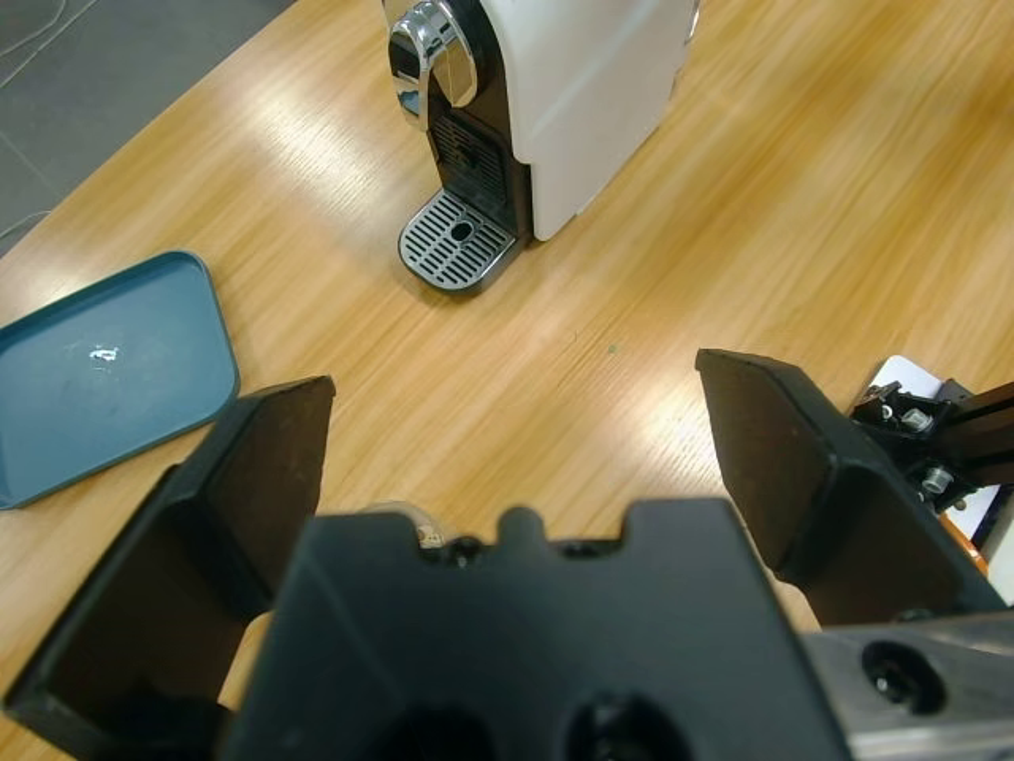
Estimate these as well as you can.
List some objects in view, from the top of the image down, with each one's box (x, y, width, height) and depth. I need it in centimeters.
- white coffee machine: [383, 0, 316, 293]; 26.7 cm
- blue tray: [0, 252, 239, 257]; 40.1 cm

